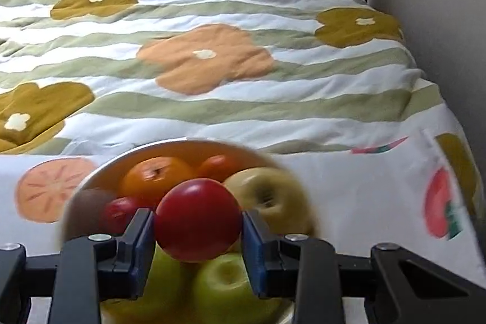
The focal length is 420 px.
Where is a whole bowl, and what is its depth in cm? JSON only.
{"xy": [81, 219], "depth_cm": 29.1}
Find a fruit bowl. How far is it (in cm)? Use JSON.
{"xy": [190, 308], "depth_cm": 25.1}
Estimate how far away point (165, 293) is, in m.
0.25
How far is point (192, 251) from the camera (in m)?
0.13
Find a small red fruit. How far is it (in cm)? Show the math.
Location: (199, 217)
Opposite edges: (198, 178), (198, 261)
Size in pixels = 261 - 178 = 83 px
Actual size ~ 2.8 cm
Distance = focal length * actual size / size in pixels = 420 * 2.8 / 83 = 14.2 cm
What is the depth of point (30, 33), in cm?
106.2
